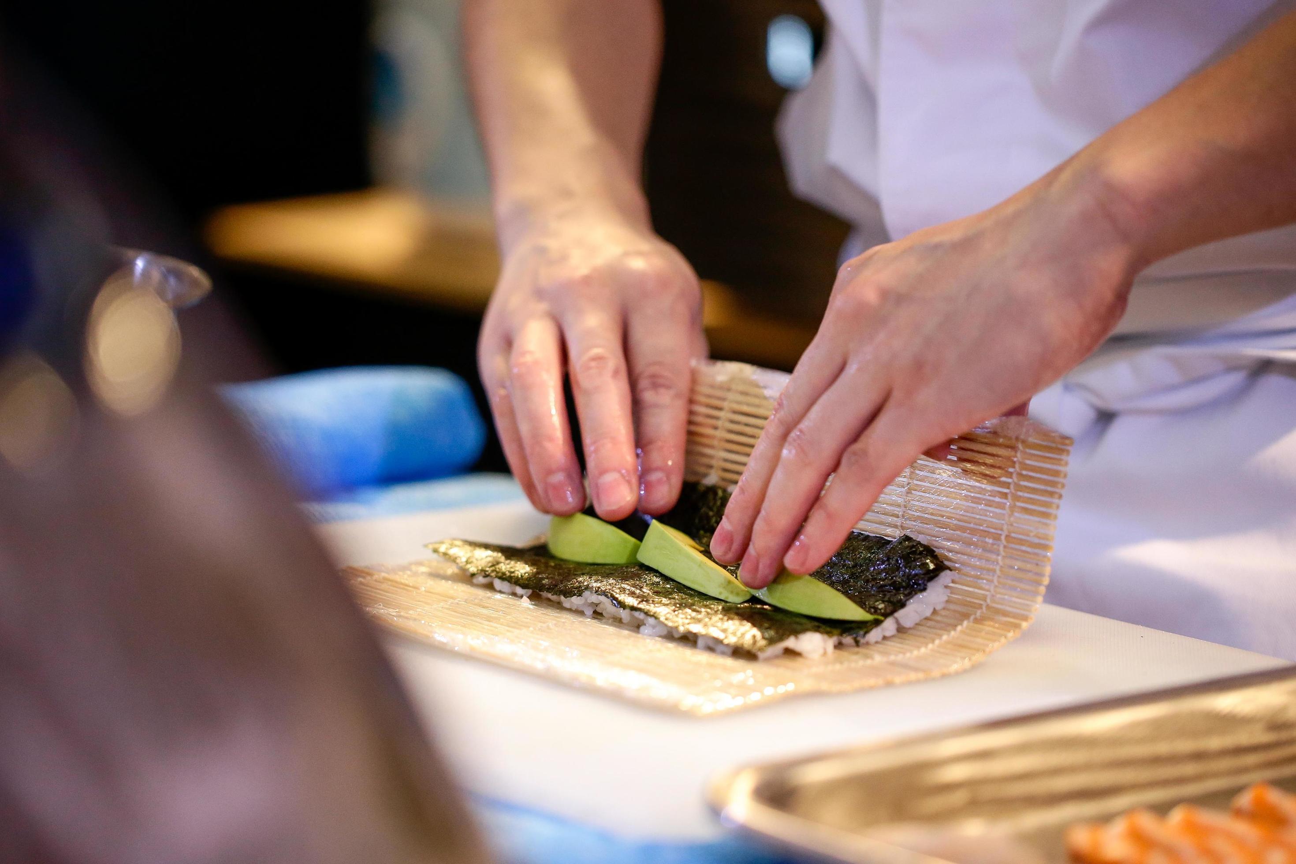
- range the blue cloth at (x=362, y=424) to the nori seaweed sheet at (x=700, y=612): 26.7 centimeters.
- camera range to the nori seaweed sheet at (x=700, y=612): 51.5 centimeters.
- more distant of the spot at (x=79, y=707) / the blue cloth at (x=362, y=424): The blue cloth at (x=362, y=424).
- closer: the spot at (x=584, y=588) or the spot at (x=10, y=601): The spot at (x=10, y=601).
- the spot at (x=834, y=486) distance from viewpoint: 50.6 centimeters.
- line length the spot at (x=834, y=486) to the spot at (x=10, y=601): 29.7 centimeters.
